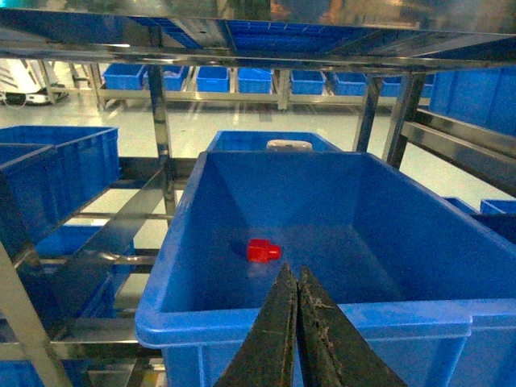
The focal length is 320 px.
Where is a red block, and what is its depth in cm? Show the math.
Pixel: (264, 250)
Edges: (247, 251), (280, 251)
Size in the image = 280 - 247 = 33 px
Actual size: about 6.2 cm
Depth = focal length * actual size / size in the image = 320 * 6.2 / 33 = 60.1 cm
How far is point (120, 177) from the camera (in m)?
1.097
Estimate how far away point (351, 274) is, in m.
0.569
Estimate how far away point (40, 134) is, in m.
1.060
